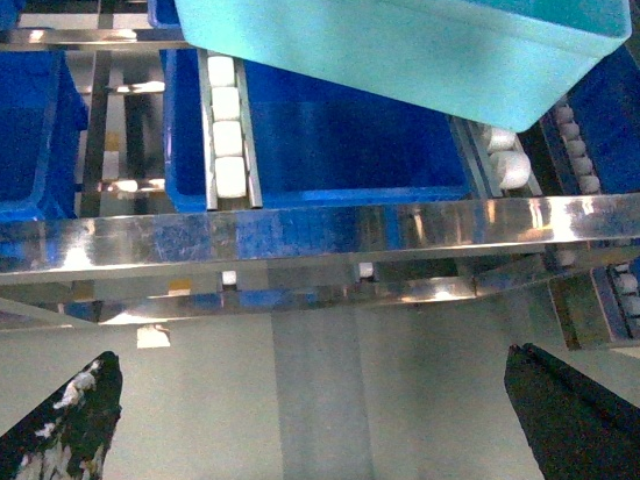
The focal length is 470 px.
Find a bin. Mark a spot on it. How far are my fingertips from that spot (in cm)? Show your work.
Where the fingertips would meet: at (318, 364), depth ≈ 10.0 cm
Bin: at (396, 30), depth ≈ 32.9 cm
Ahead = object depth - fingertip depth = 32.9 - 10.0 = 22.9 cm
Right of the fingertips ≈ 7.5 cm
Down from the fingertips ≈ -18.4 cm
Total distance = √(ahead² + right² + down²) = √(22.9² + 7.5² + (-18.4)²) = 30.3 cm
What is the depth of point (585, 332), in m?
0.763
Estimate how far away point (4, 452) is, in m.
0.069
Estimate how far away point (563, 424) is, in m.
0.085
